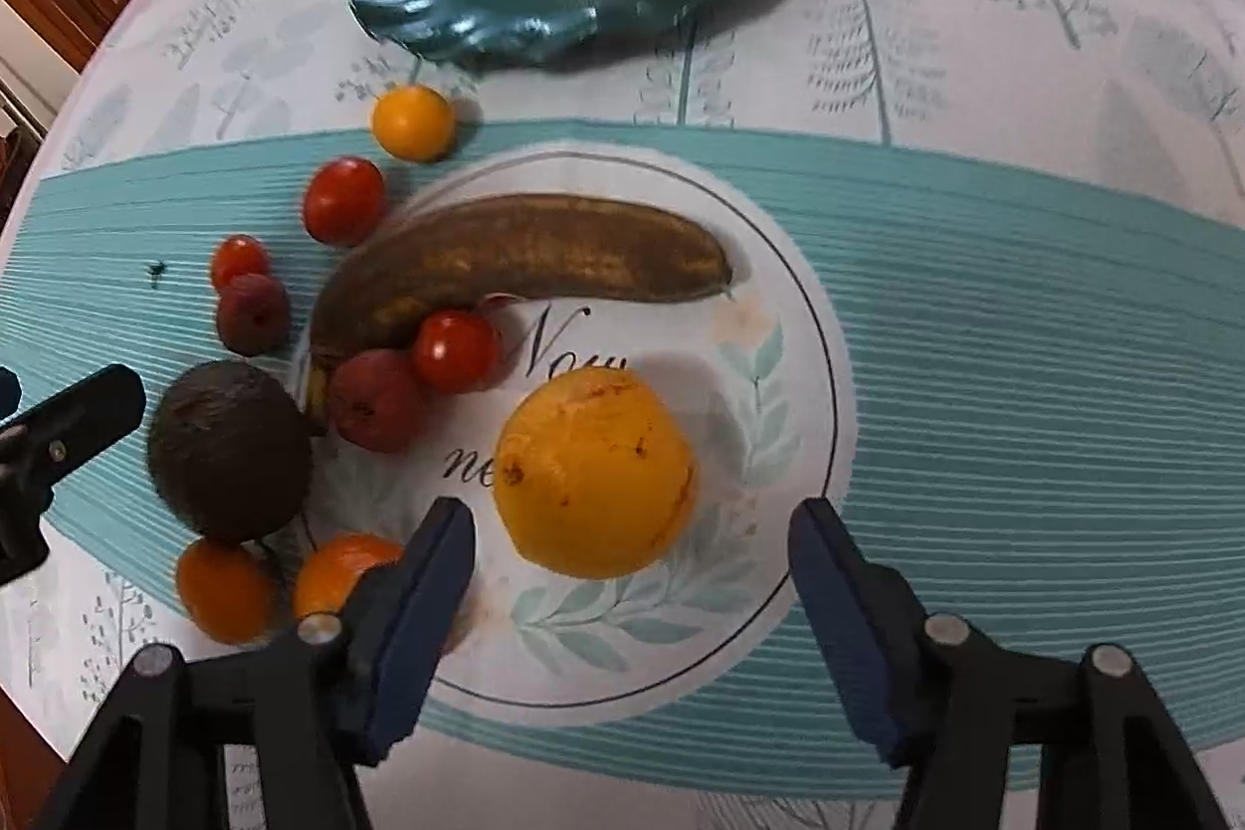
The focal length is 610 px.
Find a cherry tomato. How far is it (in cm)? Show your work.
Position in the image: (456, 349)
Opposite edges: (411, 360), (501, 342)
Size in the image = √((501 - 411)² + (360 - 342)²) = 92 px
Actual size ≈ 2.9 cm
Distance from the camera = focal length · actual size / size in the image = 610 · 2.9 / 92 = 19.2 cm
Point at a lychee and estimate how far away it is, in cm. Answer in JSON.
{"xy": [254, 311], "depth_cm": 19.7}
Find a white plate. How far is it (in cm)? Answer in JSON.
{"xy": [787, 360], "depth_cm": 18.9}
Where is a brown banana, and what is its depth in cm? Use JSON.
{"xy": [528, 260], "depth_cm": 17.9}
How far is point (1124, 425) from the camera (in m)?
0.163
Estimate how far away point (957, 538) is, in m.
0.163
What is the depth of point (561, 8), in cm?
24.5
